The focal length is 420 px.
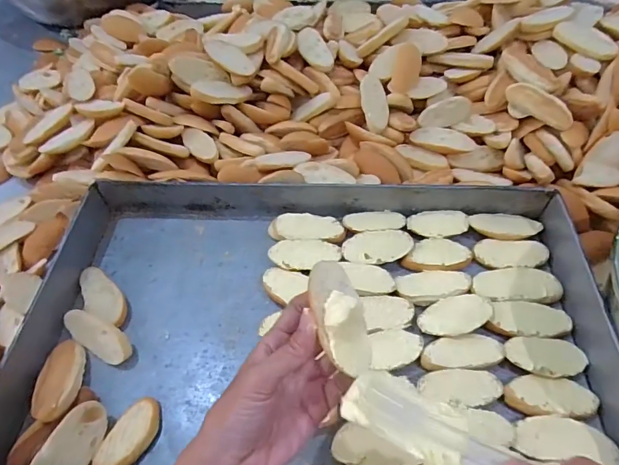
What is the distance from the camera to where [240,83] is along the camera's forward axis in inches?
24.74

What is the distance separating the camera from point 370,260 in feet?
1.70

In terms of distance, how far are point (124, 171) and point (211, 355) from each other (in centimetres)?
28.3

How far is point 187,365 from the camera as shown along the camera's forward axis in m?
0.47

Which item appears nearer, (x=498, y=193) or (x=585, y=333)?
(x=585, y=333)

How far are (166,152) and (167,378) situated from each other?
12.12 inches

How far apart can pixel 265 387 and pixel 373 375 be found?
2.79 inches

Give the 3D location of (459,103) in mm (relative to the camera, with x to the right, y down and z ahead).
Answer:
(220, -190, 613)

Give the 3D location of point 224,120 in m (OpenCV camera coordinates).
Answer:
(-0.131, -0.172, 0.638)

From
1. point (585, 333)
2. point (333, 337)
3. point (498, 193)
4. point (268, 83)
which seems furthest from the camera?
point (268, 83)

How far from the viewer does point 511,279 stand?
19.53 inches

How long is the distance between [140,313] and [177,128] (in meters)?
0.27

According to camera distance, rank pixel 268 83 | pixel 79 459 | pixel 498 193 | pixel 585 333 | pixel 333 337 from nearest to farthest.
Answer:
1. pixel 333 337
2. pixel 79 459
3. pixel 585 333
4. pixel 498 193
5. pixel 268 83

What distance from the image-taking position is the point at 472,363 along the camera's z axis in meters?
0.44

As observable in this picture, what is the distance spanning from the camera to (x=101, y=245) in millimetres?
563

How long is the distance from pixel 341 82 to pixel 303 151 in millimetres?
138

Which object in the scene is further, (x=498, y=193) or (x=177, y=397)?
(x=498, y=193)

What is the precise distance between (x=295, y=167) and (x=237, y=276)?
0.17 metres

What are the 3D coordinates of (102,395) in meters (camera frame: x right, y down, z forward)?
(-0.225, 0.177, 0.449)

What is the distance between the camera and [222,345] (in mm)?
482

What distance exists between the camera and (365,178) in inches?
22.28

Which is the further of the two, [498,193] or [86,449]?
[498,193]

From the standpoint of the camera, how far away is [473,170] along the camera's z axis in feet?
1.94
